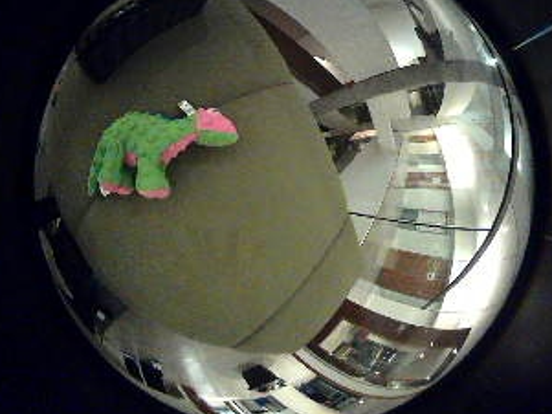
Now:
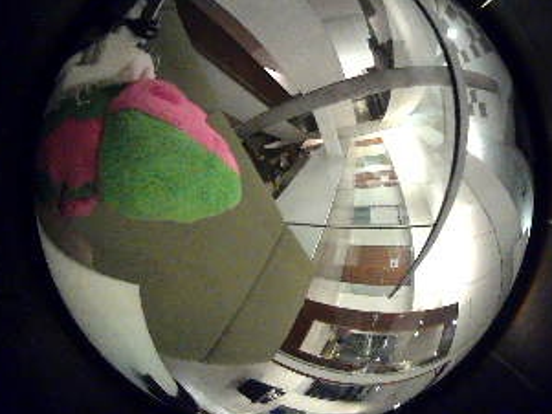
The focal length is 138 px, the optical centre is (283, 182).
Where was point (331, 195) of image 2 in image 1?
[380, 193]
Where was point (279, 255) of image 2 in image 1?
[337, 247]
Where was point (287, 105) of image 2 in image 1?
[338, 93]
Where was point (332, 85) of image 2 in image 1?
[383, 74]
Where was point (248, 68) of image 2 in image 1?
[296, 56]
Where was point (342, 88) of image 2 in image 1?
[393, 78]
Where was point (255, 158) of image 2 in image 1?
hidden
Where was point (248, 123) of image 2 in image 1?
hidden
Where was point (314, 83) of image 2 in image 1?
[364, 72]
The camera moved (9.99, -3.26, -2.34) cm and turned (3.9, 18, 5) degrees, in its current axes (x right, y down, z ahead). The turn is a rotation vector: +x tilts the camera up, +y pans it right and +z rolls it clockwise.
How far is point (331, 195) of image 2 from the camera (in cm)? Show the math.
Same point in image 1: (380, 193)
Lens distortion: too large to triangulate
Estimated depth: about 313.7 cm
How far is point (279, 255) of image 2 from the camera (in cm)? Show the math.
Same point in image 1: (337, 247)
Lens distortion: too large to triangulate
Estimated depth: about 59.4 cm
